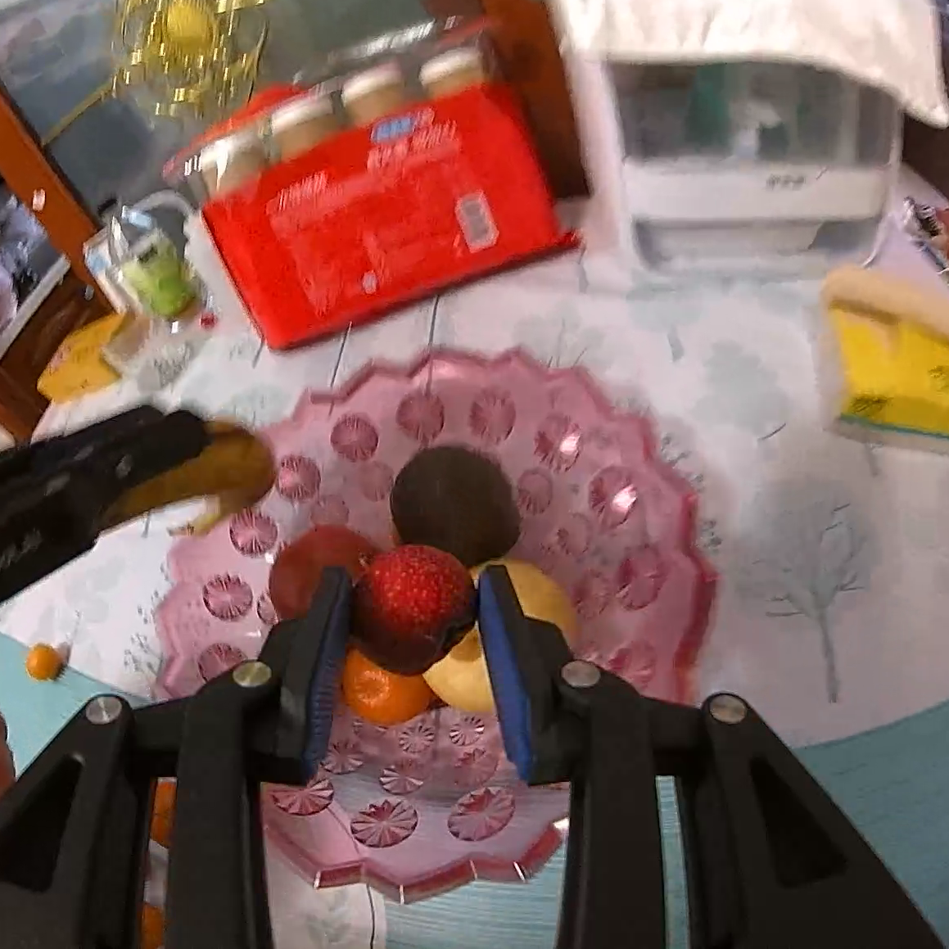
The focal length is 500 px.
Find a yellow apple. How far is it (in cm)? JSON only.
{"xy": [459, 677], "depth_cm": 19.1}
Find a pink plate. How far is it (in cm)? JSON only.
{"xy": [418, 806], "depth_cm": 17.5}
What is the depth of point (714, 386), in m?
0.29
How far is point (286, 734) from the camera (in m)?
0.07
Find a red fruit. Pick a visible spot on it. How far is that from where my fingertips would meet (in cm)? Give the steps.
Where the fingertips would meet: pixel (417, 585), depth: about 12.9 cm
Red fruit: pixel (413, 599), depth: about 11.6 cm
Ahead = object depth - fingertip depth = 11.6 - 12.9 = -1.3 cm
Right of the fingertips: about -0.1 cm
Down from the fingertips: about 0.0 cm
Straight-line distance = sqrt(ahead^2 + right^2 + down^2) = sqrt((-1.3)^2 + (-0.1)^2 + 0.0^2) = 1.3 cm
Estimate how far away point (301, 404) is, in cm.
30.2
